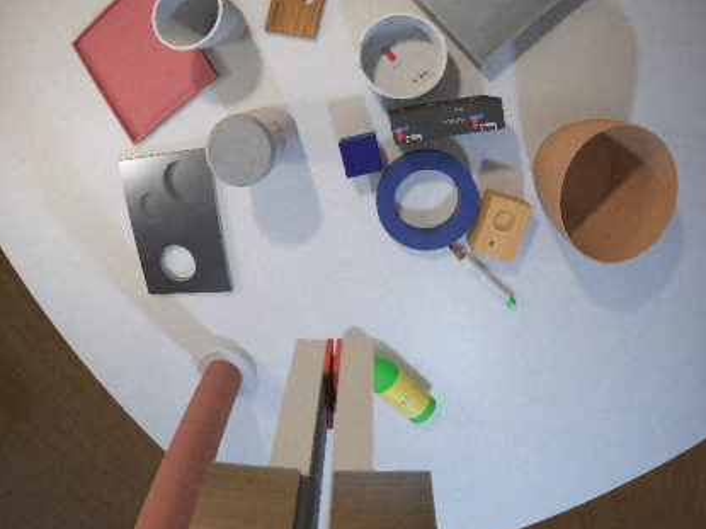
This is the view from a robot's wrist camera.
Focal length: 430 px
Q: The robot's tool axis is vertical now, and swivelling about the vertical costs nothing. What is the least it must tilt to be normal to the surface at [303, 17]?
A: 0 deg.
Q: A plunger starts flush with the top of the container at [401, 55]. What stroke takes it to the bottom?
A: 4.7 centimetres.
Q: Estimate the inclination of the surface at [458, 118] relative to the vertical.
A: 90 deg.
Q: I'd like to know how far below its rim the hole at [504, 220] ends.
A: 0.6 centimetres.
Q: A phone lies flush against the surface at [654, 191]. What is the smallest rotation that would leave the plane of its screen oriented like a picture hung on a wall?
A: 4 deg.
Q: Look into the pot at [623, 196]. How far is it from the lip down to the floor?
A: 11.9 centimetres.
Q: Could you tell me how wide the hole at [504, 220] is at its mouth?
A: 2.5 centimetres.
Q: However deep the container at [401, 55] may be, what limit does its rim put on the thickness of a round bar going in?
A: 8.1 centimetres.
